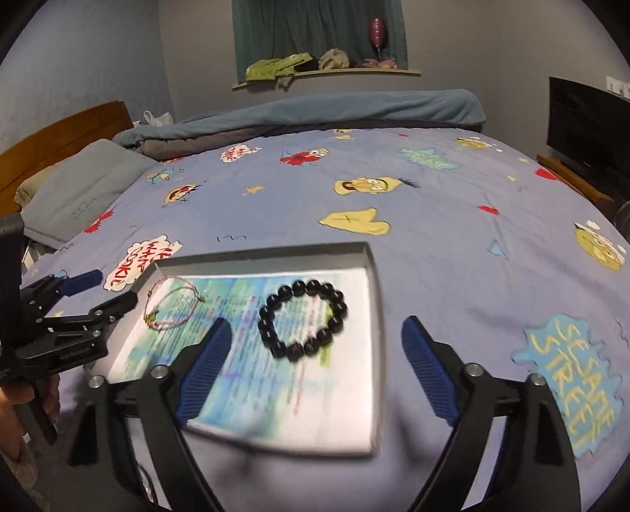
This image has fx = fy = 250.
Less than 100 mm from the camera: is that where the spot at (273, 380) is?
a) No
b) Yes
a

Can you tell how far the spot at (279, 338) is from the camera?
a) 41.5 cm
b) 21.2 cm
b

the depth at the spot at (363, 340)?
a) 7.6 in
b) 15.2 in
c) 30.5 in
a

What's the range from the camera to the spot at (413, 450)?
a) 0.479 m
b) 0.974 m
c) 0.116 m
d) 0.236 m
c

